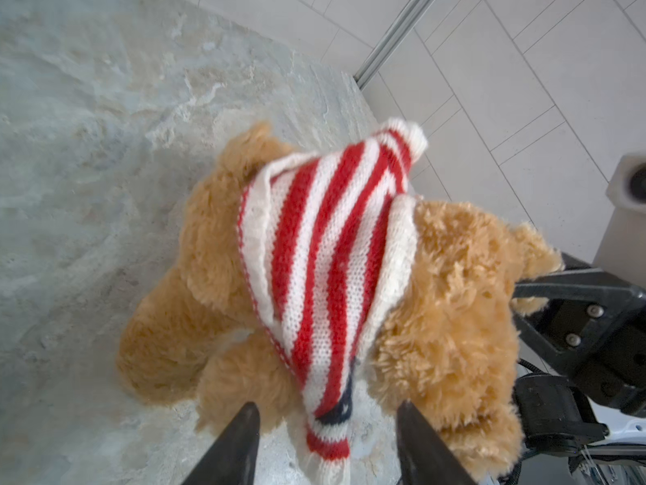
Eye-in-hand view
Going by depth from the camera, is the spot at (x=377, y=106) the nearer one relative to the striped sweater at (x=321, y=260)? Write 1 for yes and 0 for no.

0

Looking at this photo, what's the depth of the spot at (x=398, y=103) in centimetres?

77.5 cm.

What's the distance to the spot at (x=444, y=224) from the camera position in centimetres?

Estimated at 13.4 cm.

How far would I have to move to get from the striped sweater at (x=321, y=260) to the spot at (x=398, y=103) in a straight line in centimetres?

Approximately 78.4 cm.

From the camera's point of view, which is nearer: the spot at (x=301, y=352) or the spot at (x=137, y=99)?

The spot at (x=301, y=352), I think.

